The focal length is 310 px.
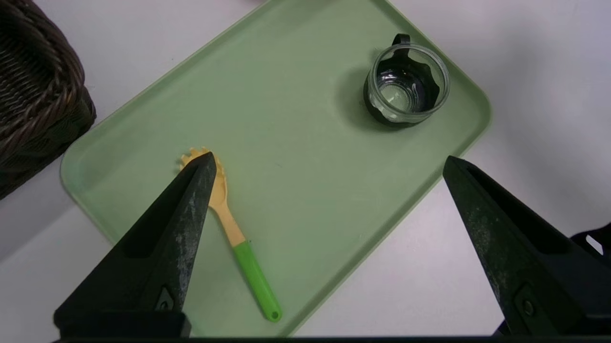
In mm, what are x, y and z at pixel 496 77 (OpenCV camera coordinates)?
(223, -112, 356)

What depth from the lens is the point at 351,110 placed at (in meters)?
0.331

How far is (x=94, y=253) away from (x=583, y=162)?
0.518m

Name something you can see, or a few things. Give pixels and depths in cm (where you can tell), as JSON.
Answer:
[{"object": "smooth pale green plastic tray", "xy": [296, 57], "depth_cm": 33.8}, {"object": "glossy green handle", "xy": [239, 242], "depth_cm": 28.0}, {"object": "dark brown wicker basket", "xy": [38, 91]}]

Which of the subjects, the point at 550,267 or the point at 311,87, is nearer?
the point at 550,267

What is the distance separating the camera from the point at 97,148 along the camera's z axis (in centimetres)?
29.8

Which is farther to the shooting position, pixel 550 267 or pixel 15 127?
pixel 15 127

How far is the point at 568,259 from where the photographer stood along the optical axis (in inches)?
2.91

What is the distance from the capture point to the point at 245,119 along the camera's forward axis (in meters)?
0.318

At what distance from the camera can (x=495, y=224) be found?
9.1 centimetres

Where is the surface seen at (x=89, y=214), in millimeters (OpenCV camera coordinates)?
(-203, 39, 287)

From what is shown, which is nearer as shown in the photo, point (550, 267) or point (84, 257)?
point (550, 267)

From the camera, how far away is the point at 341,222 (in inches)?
12.01

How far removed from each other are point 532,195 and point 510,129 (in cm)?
7.6

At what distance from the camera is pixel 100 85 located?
313 millimetres

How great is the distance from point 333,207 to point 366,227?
0.038 m

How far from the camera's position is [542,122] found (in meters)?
0.349

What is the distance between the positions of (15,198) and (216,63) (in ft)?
0.755
